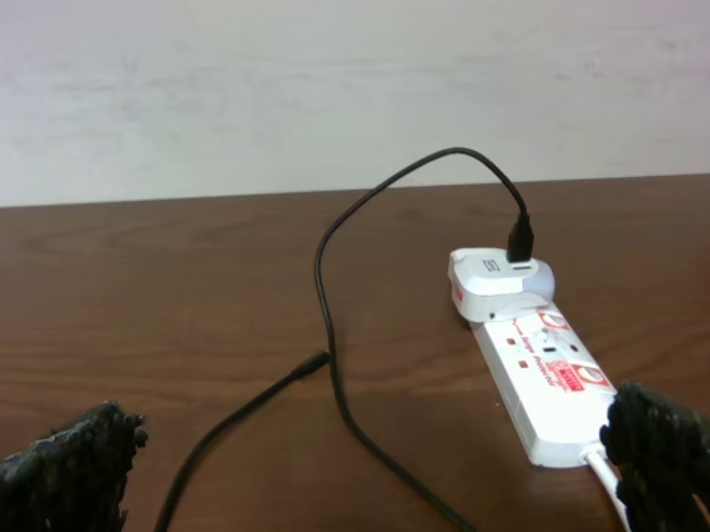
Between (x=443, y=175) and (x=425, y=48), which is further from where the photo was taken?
(x=443, y=175)

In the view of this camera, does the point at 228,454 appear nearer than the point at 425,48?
Yes

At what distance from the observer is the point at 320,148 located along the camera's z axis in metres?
0.583

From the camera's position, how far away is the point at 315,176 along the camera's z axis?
0.601 meters

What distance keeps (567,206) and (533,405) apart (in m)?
0.343

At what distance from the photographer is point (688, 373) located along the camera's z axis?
0.323 m

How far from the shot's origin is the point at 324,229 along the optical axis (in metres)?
0.520

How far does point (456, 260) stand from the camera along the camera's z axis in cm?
38.0

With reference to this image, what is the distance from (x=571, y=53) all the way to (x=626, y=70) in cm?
7.1

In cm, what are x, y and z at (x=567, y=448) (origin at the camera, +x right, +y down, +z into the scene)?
(11.4, 9.8, 25.7)

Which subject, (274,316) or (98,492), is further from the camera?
(274,316)

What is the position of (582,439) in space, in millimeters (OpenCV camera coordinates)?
(121, 93, 255)

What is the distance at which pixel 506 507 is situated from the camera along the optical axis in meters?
0.247

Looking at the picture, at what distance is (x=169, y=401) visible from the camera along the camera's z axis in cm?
31.7

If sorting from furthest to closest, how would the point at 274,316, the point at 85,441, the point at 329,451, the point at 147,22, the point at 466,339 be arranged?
1. the point at 147,22
2. the point at 274,316
3. the point at 466,339
4. the point at 329,451
5. the point at 85,441

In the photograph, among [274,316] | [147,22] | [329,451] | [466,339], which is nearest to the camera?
[329,451]

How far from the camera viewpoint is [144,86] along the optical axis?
534 millimetres

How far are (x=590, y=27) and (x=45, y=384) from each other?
2.054 feet

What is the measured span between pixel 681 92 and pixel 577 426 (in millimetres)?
506

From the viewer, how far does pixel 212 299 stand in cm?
41.6

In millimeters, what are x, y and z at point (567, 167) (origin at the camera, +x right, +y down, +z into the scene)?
(272, -126, 612)

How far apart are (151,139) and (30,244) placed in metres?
0.176

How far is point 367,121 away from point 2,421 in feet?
1.477
